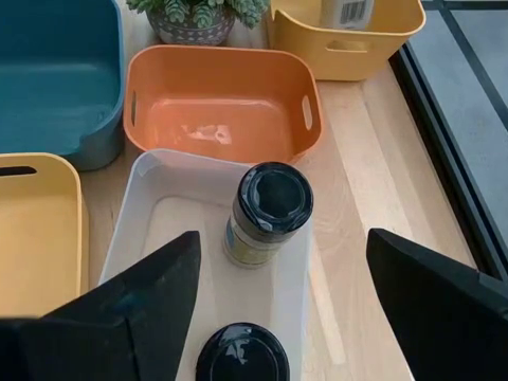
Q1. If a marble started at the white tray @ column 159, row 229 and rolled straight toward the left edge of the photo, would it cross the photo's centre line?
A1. no

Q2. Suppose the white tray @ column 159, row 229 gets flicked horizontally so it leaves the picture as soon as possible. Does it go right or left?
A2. left

